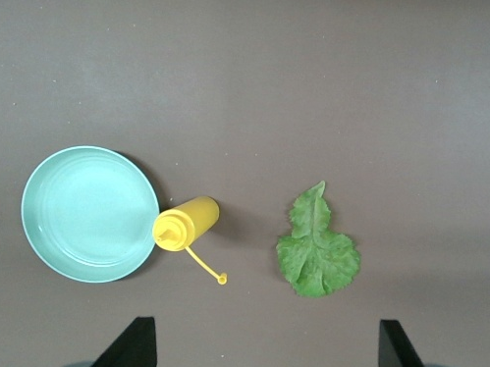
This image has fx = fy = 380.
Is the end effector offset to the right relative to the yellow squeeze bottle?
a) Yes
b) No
a
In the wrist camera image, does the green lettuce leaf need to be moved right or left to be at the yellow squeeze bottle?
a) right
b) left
b
